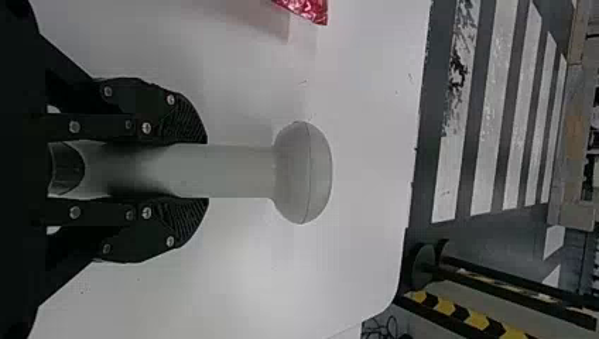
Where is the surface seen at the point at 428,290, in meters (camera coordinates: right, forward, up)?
(0.868, 2.129, -0.853)

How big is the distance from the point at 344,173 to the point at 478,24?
2.687 meters

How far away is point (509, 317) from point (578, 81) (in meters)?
5.448

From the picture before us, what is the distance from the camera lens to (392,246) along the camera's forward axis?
0.418m

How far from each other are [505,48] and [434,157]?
1615 mm

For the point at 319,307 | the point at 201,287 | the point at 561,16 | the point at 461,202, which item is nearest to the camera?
the point at 201,287

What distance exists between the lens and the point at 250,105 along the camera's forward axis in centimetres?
25.1

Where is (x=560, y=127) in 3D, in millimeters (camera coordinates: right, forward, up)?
(4229, 5027, 668)

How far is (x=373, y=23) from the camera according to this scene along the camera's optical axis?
1.126 ft

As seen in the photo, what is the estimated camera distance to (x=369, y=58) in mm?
345

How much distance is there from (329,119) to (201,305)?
0.205 m

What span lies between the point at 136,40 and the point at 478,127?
9.524 ft

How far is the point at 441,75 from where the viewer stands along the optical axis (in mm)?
2066

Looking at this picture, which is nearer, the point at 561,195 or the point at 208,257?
the point at 208,257

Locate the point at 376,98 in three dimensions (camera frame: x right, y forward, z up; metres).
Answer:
(0.085, 0.361, 0.083)

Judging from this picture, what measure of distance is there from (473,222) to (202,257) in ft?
9.990

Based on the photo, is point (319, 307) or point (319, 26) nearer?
point (319, 26)

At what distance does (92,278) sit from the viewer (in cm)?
19.2

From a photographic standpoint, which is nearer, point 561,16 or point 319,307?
point 319,307

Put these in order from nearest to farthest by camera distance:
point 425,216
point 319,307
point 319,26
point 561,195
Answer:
point 319,26
point 319,307
point 425,216
point 561,195

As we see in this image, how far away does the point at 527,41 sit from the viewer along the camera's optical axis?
330.8cm

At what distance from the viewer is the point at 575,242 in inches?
312.84

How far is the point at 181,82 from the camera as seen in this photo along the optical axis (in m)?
0.214
